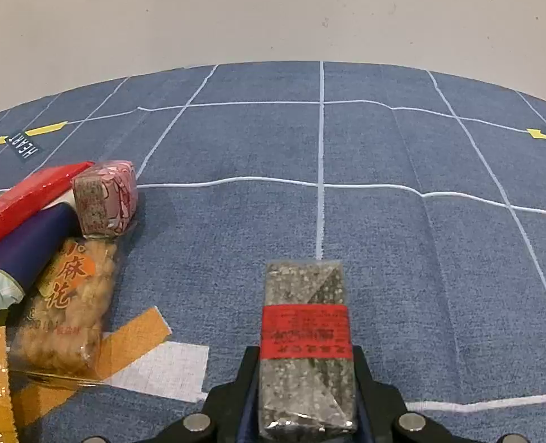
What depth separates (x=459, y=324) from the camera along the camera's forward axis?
0.13 meters

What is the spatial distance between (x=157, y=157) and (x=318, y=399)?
212 mm

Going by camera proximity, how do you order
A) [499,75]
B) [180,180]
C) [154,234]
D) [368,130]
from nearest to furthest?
[154,234] < [180,180] < [368,130] < [499,75]

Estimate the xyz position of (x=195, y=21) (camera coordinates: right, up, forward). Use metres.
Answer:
(-0.098, 0.247, 0.366)

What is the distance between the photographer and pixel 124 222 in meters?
0.17

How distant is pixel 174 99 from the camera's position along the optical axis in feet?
1.07

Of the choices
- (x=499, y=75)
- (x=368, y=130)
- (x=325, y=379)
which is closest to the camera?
(x=325, y=379)

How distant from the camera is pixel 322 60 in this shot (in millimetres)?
380

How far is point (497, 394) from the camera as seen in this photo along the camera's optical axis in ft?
0.33

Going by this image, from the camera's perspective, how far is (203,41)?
38.3 centimetres

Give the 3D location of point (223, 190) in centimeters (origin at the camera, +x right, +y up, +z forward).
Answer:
(-3.0, 1.9, 20.5)

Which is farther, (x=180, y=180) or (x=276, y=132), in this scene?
(x=276, y=132)

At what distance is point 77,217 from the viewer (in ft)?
0.55

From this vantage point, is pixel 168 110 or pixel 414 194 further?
pixel 168 110

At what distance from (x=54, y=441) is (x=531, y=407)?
196mm

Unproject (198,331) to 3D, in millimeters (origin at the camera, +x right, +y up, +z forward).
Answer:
(-31, -45, 136)

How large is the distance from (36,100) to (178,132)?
1.217 feet

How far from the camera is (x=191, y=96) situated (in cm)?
32.8

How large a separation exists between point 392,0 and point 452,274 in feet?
1.09

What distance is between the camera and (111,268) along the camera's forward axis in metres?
0.15

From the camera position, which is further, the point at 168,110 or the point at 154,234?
the point at 168,110

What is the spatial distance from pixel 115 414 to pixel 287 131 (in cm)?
21.6

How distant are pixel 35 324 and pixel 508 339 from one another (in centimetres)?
20.8
